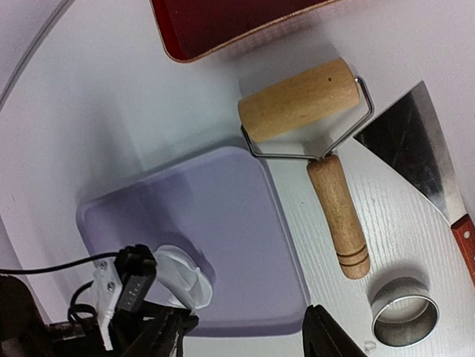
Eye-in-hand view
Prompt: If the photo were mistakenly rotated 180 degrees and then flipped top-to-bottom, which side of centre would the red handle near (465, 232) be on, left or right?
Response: left

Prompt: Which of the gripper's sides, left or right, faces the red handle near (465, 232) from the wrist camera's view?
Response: right

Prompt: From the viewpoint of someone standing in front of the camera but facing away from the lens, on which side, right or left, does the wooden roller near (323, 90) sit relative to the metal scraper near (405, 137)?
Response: left

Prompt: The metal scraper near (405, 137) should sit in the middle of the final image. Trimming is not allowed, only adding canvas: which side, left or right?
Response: right

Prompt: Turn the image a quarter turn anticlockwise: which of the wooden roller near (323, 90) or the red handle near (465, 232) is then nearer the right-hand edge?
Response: the red handle

